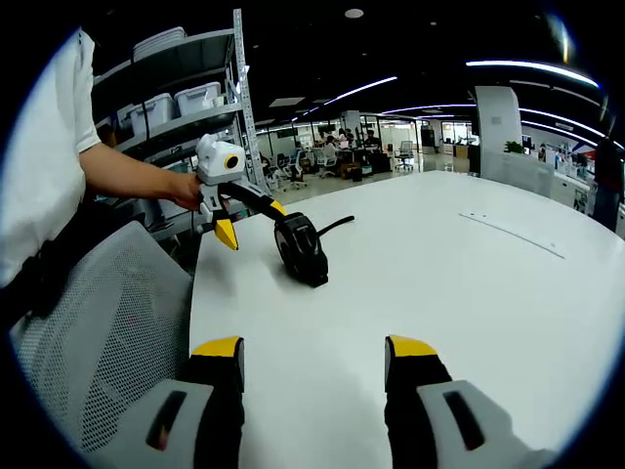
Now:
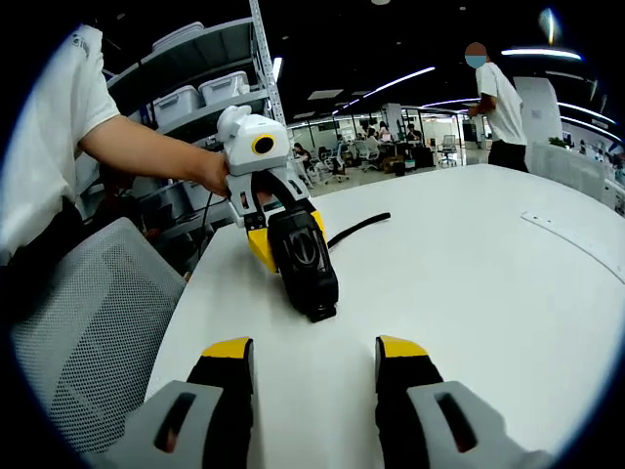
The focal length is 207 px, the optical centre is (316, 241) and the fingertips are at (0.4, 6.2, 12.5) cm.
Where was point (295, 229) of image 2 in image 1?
[299, 226]
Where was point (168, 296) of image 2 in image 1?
[179, 291]
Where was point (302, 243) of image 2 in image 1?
[307, 236]
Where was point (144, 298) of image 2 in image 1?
[157, 294]
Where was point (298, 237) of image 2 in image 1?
[304, 230]
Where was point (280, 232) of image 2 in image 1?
[290, 230]
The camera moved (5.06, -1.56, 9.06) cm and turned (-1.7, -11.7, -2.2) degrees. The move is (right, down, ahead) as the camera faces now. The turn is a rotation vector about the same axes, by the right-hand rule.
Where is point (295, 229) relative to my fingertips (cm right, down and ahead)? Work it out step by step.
In image 1: (299, 226)
Lens distortion: small
With the camera's turn undone = (299, 226) rotated by (1.7, 11.7, 2.2) degrees = (342, 220)
Disparity in x = 342 − 295 = 47 px
Pixels from centre = 342 − 316 = 26 px
Depth = (focal length × move right − pixels from centre × move ahead) ÷ disparity = (207 × 5.06 − 26 × 9.06) ÷ 47 = (1047.42 − 235.56) ÷ 47 = 811.86 ÷ 47 = 17.3 cm
Right of the camera = (x − centre x) × depth ÷ focal length = (295 − 316) × 17.3 ÷ 207 = -1.8 cm
Down from the camera = (y − centre y) × depth ÷ focal length = (229 − 241) × 17.3 ÷ 207 = -1.0 cm
Offset = (right, down, depth) − fingertips = (-1.8, -1.0, 17.3) − (0.4, 6.2, 12.5) = (-2.2, -7.2, 4.8) cm
Would the fingertips close on that exact spot? no
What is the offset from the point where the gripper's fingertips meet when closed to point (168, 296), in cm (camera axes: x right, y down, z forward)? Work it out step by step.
In image 1: (179, 291)
Lens distortion: too large to triangulate
Depth by eye ≈ 24.6 cm
Right of the camera ≈ -22.3 cm
Down from the camera ≈ 8.3 cm
Offset = (right, down, depth) − fingertips = (-22.3, 8.3, 24.6) − (0.4, 6.2, 12.5) = (-22.7, 2.1, 12.1) cm
Would the fingertips close on that exact spot? no
